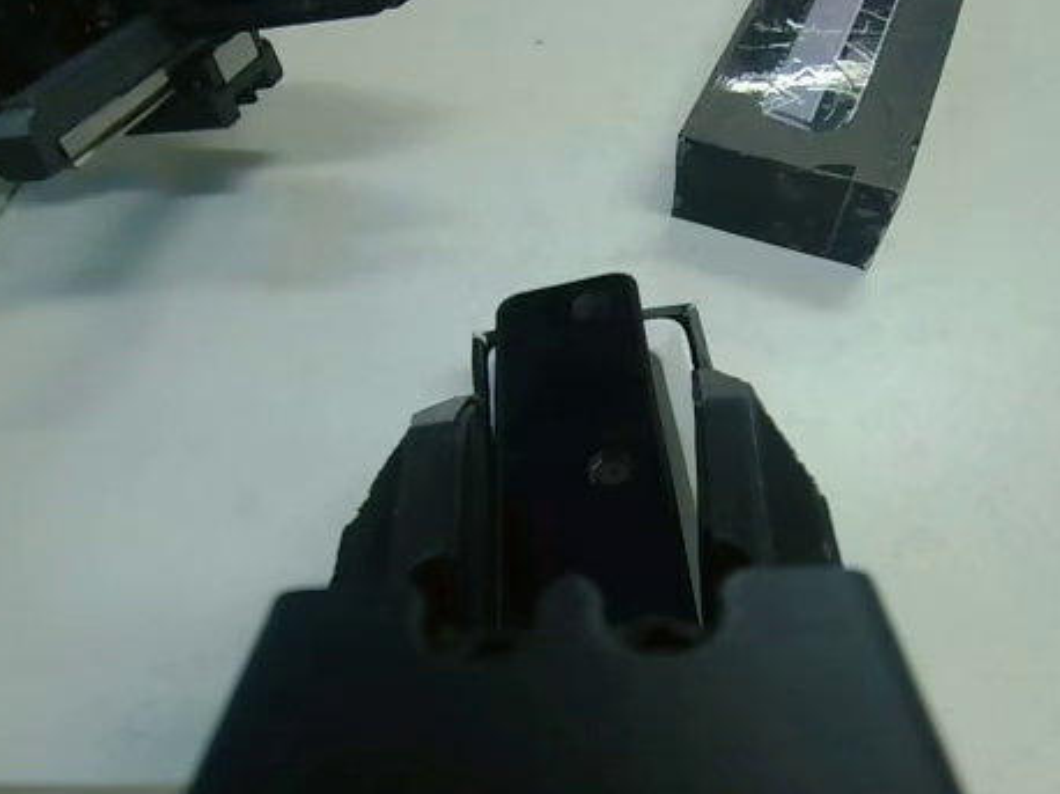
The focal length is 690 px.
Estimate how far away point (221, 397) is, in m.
0.168
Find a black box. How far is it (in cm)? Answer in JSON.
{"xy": [799, 144], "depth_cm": 16.3}
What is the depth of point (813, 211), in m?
0.169
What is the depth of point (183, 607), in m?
0.144
